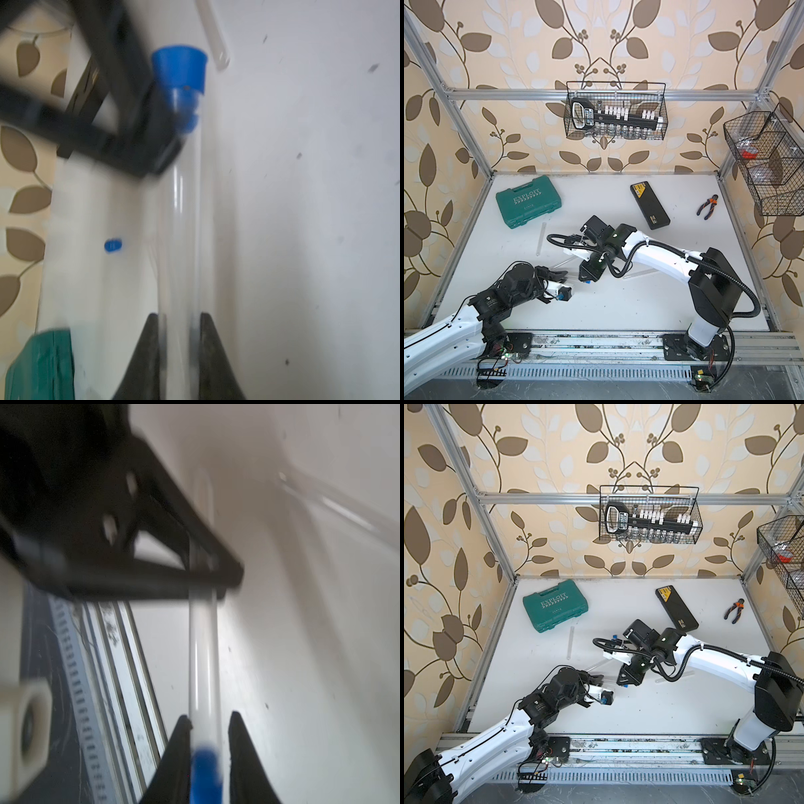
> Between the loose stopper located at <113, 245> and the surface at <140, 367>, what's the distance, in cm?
approximately 23.8cm
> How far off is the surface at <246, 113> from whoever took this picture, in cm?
approximately 18.8cm
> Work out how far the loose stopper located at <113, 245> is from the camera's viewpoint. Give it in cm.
approximately 28.0cm
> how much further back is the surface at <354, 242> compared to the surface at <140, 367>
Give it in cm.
approximately 6.9cm
